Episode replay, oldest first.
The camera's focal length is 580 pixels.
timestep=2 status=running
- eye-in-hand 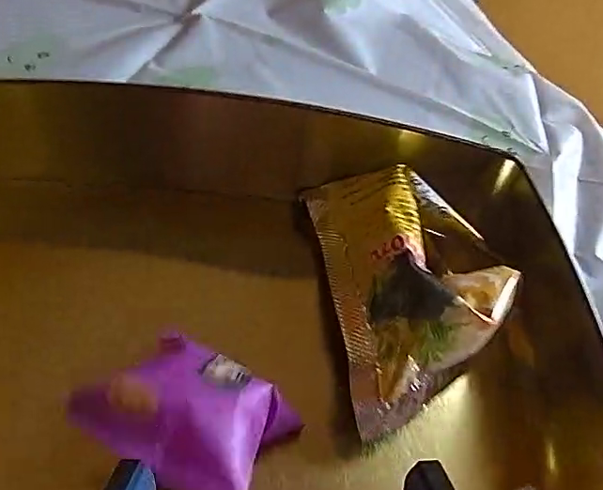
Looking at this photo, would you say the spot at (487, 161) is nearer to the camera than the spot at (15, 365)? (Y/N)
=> N
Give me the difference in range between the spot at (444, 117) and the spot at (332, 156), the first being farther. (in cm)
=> 9.8
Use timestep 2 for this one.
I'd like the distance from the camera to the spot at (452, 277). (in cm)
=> 20.3
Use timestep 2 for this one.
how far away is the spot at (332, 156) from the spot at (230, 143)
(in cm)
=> 4.3
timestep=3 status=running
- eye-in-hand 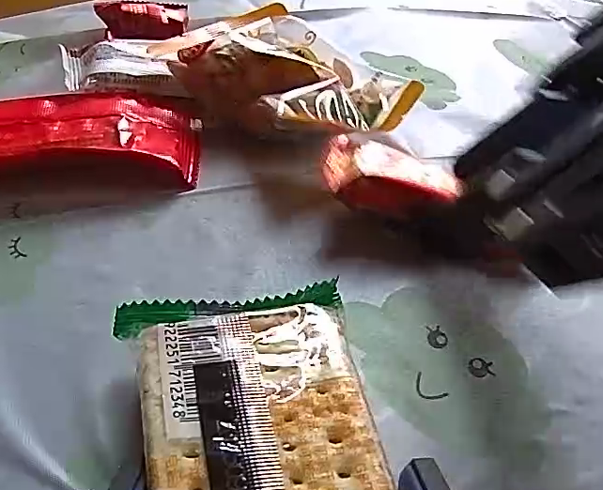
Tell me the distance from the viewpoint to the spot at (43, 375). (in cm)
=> 13.6
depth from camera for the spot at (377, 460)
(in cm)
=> 10.5
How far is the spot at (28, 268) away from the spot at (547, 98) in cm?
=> 16.5
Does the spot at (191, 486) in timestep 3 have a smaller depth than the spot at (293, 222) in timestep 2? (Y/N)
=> Y
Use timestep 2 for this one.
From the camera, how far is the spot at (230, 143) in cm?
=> 23.4
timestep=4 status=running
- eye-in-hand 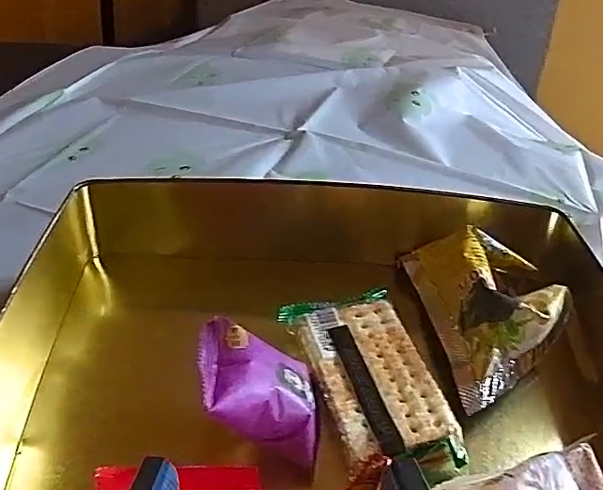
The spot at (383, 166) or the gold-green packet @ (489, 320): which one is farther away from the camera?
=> spot at (383, 166)
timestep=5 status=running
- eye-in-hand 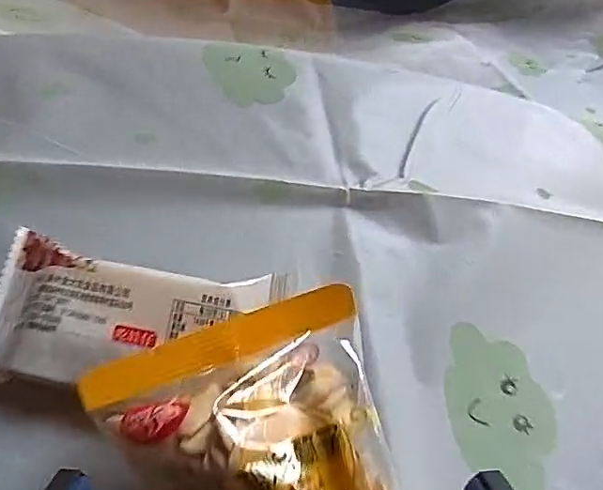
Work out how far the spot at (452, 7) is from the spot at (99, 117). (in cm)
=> 62.8
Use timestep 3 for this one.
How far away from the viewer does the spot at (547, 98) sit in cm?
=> 15.9
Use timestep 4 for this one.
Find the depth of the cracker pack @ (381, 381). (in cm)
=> 23.8
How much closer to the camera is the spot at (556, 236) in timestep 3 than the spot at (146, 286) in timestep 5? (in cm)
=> 6.5
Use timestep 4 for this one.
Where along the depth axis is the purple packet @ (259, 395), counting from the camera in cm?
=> 20.7
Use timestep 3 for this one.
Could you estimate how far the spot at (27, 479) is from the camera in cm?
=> 11.3
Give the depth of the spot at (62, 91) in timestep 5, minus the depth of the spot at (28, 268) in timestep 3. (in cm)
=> 6.6
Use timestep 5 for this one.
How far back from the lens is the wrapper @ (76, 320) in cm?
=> 15.6
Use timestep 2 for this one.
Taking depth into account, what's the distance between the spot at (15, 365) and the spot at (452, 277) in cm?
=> 15.7
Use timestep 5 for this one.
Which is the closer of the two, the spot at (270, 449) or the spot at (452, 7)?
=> spot at (270, 449)
